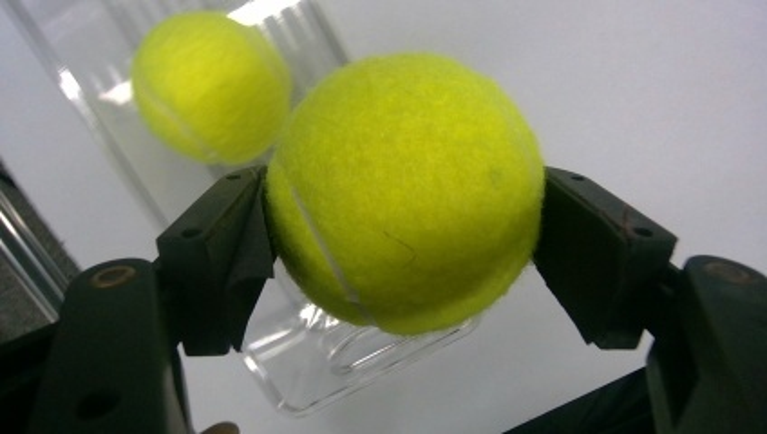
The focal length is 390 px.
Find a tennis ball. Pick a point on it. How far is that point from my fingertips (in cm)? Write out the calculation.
Where the fingertips would meet: pixel (401, 200), depth ≈ 10.8 cm
Tennis ball: pixel (406, 170), depth ≈ 8.0 cm
Forward = object depth - fingertip depth = 8.0 - 10.8 = -2.8 cm
Right of the fingertips ≈ 0.0 cm
Down from the fingertips ≈ -0.5 cm
Total distance = √(forward² + right² + down²) = √((-2.8)² + 0.0² + (-0.5)²) = 2.8 cm
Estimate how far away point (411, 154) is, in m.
0.08
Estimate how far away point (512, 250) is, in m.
0.09
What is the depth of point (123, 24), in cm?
21.0
